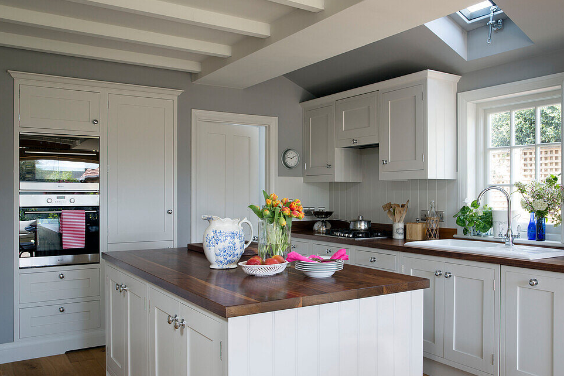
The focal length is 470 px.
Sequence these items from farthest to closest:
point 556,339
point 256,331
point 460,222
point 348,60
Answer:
point 348,60 → point 460,222 → point 556,339 → point 256,331

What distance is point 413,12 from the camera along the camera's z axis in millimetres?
2773

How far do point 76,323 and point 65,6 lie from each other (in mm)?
2590

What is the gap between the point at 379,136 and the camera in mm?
4237

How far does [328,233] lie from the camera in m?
4.68

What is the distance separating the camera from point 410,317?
2.11 metres

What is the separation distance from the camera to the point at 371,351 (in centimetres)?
199

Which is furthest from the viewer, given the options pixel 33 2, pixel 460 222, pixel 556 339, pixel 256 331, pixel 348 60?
pixel 348 60

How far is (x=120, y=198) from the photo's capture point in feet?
14.1

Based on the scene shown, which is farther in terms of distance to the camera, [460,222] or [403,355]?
[460,222]

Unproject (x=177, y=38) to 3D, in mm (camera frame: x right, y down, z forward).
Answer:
(-839, -1201, 3794)

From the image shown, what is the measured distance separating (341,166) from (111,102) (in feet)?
7.56

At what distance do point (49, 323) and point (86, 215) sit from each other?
3.16 feet

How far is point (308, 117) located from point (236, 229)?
9.88 ft

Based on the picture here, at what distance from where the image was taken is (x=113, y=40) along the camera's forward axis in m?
3.79

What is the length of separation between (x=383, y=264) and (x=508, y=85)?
66.4 inches

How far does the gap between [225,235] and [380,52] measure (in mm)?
2484

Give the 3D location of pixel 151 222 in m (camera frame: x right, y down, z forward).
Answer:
(-1.23, 0.33, 4.44)

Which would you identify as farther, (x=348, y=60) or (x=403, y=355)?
(x=348, y=60)

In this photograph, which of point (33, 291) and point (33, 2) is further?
point (33, 291)

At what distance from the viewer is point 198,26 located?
3354 mm

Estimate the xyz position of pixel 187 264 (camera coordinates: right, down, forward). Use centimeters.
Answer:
(-54, 43, 264)

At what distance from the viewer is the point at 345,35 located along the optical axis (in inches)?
127
